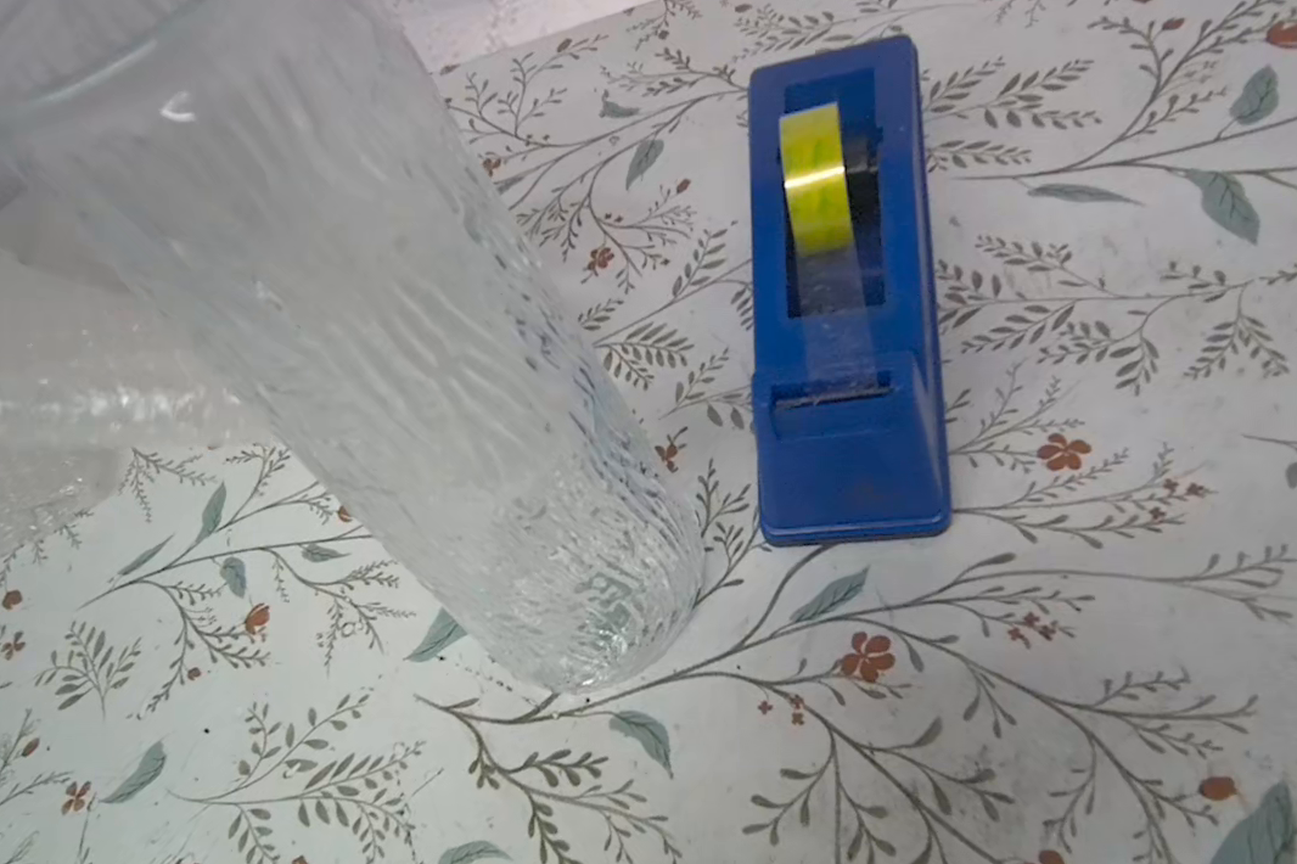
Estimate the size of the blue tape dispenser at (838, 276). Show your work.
Real size ≈ 15.8 cm
Opposite edges: (823, 54), (857, 539)
Apparent size = √((857 − 823)² + (539 − 54)²) = 486 px
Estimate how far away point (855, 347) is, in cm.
22.2
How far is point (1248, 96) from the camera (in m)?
0.312
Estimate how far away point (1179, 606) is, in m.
0.234
